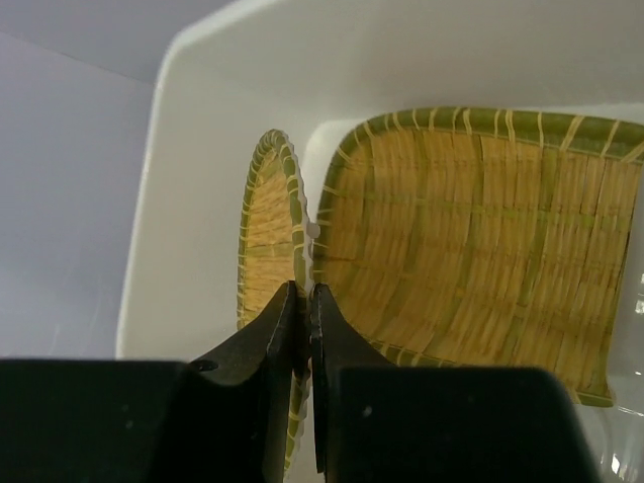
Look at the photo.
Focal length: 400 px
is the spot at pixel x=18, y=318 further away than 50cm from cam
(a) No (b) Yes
b
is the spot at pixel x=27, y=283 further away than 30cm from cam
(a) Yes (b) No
a
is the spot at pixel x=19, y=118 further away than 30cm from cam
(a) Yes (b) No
a
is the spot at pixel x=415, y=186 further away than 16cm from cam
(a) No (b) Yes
b
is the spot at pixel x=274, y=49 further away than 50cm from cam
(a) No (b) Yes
a
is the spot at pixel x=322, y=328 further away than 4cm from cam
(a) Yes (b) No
a
